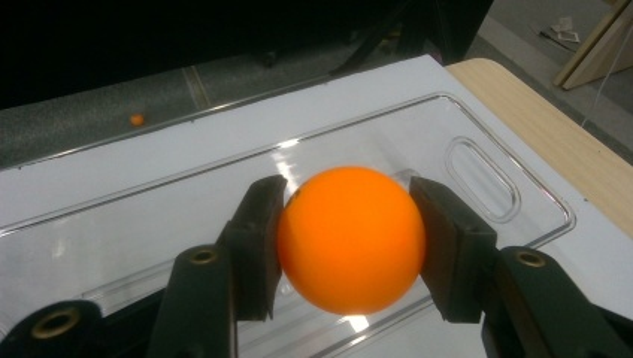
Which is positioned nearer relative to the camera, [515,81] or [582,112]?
[515,81]

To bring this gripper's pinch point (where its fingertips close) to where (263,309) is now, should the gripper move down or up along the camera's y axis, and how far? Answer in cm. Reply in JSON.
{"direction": "down", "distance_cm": 2.3}

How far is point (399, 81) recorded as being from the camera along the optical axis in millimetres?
314

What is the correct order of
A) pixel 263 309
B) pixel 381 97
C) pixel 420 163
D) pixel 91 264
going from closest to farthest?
1. pixel 263 309
2. pixel 91 264
3. pixel 420 163
4. pixel 381 97

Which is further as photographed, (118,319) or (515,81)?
(515,81)

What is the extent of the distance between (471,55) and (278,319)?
1610 mm

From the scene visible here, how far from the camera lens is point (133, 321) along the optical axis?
0.061 meters

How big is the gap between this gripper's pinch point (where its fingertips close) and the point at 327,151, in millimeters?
145

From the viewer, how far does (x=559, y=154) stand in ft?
0.966

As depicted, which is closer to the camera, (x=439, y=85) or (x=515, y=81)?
(x=439, y=85)

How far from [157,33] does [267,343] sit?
114.9 centimetres

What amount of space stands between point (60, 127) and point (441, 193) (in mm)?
1368

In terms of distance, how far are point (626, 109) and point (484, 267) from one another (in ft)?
5.785

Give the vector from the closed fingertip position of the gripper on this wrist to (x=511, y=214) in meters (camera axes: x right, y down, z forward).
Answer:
(0.098, 0.013, 0.064)

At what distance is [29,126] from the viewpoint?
3.589 feet

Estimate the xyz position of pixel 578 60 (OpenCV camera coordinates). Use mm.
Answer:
(1038, -468, 1273)

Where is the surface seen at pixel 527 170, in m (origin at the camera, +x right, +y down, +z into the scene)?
(0.109, -0.004, 0.165)

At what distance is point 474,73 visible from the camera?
0.358 m

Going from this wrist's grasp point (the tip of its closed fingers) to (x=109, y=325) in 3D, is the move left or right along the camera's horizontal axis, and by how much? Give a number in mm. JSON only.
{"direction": "left", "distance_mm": 47}

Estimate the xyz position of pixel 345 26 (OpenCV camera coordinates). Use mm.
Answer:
(121, -626, 1324)

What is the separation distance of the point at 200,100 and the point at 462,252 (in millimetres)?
1253

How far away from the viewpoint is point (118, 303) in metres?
0.183

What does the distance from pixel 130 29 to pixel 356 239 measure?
119.8 cm

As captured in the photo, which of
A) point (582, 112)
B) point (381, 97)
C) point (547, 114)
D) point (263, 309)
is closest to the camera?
point (263, 309)

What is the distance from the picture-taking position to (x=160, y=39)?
3.508ft

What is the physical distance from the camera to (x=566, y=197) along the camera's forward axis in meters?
0.243

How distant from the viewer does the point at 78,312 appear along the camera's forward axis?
0.056 m
